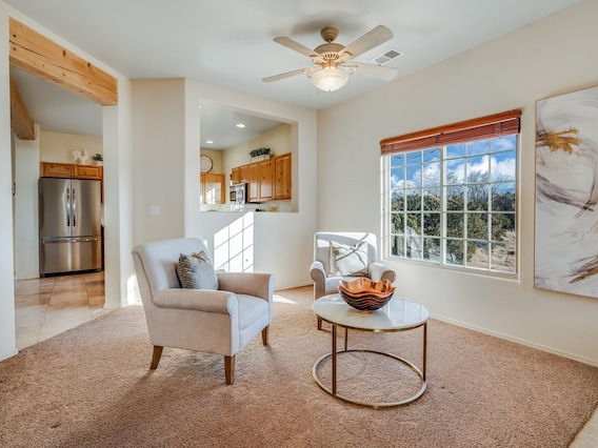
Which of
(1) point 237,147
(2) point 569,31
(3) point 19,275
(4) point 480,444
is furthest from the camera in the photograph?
(1) point 237,147

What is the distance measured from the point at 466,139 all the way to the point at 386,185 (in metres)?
1.08

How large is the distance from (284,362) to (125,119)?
3.28 m

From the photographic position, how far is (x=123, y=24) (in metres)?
2.67

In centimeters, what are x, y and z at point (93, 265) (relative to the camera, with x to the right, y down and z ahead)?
(-386, 78, 591)

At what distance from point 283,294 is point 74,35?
11.7 feet

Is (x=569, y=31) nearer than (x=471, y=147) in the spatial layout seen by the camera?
Yes

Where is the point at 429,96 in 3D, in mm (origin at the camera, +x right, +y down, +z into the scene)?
(1391, -1370, 3398)

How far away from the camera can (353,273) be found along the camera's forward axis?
336 centimetres

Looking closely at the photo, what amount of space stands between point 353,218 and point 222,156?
14.9 feet

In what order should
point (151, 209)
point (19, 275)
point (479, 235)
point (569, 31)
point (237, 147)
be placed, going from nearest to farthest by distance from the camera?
point (569, 31), point (479, 235), point (151, 209), point (19, 275), point (237, 147)

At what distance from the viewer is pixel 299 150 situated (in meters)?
4.75

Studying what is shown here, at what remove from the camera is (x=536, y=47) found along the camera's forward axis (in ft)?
8.58

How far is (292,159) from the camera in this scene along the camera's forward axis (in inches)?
192

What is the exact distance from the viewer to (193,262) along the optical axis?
7.66ft

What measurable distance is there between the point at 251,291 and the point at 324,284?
80cm

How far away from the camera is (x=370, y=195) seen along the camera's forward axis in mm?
4080

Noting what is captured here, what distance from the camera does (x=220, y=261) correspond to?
4.08 m

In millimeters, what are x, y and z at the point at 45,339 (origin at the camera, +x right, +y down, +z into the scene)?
(-2229, 1014, 2772)

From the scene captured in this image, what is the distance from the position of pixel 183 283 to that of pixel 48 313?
2.36m

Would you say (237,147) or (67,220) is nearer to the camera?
(67,220)

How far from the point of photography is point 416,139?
3516 mm

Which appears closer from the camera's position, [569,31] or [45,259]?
[569,31]
